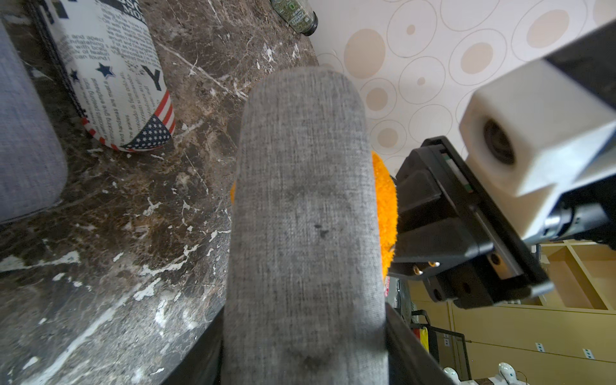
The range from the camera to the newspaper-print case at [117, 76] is 14.3 cm.
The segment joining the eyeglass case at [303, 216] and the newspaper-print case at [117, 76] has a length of 16.1 cm.
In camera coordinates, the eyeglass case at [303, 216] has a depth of 8.0 cm.
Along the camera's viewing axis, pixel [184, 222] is 20.1 cm out.
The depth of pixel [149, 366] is 16.3 cm.
